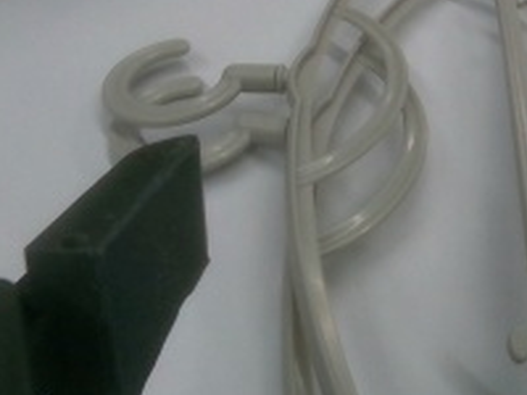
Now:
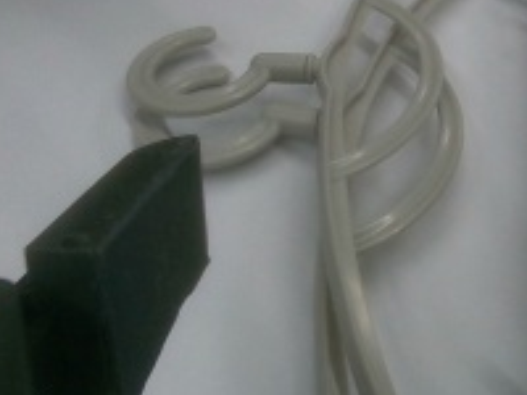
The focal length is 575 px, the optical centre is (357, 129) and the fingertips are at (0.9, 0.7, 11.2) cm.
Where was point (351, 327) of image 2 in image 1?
[314, 328]
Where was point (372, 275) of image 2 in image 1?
[338, 275]
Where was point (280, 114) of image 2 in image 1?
[251, 123]
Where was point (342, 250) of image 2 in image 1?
[307, 253]
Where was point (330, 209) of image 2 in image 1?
[296, 214]
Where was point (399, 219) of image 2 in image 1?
[367, 220]
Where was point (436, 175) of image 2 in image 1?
[401, 178]
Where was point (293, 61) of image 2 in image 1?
[264, 72]
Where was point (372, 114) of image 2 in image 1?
[341, 121]
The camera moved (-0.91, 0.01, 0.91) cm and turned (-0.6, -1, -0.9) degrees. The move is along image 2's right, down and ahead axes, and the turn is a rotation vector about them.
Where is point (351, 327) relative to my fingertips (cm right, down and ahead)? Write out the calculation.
In image 1: (314, 328)
Lens distortion: small
Without the rotation = (314, 328) rotated by (0.6, 1, 0.9) degrees = (321, 320)
Disparity in x = 321 - 351 = -30 px
Pixels from centre = 321 - 357 = -36 px
Depth = (focal length · move right - pixels from centre · move ahead) / disparity = (575 · (-0.91) - (-36) · 0.91) / (-30) = (-523.25 - (-32.76)) / (-30) = -490.49 / (-30) = 16.3 cm
Right of the camera = (x - centre x) · depth / focal length = (351 - 357) · 16.3 / 575 = -0.2 cm
Down from the camera = (y - centre y) · depth / focal length = (327 - 129) · 16.3 / 575 = 5.6 cm
From the fingertips = (right, down, depth) - fingertips = (-0.2, 5.6, 16.3) - (0.9, 0.7, 11.2) = (-1.1, 4.9, 5.1) cm
Would the fingertips close on that exact spot? no
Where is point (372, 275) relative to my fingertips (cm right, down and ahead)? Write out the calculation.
In image 1: (338, 275)
Lens distortion: small
Without the rotation = (338, 275) rotated by (0.6, 1, 0.9) degrees = (346, 268)
Disparity in x = 346 - 372 = -26 px
Pixels from centre = 346 - 357 = -11 px
Depth = (focal length · move right - pixels from centre · move ahead) / disparity = (575 · (-0.91) - (-11) · 0.91) / (-26) = (-523.25 - (-10.01)) / (-26) = -513.24 / (-26) = 19.7 cm
Right of the camera = (x - centre x) · depth / focal length = (372 - 357) · 19.7 / 575 = 0.5 cm
Down from the camera = (y - centre y) · depth / focal length = (275 - 129) · 19.7 / 575 = 5.0 cm
From the fingertips = (right, down, depth) - fingertips = (0.5, 5.0, 19.7) - (0.9, 0.7, 11.2) = (-0.4, 4.3, 8.5) cm
Would the fingertips close on that exact spot? no
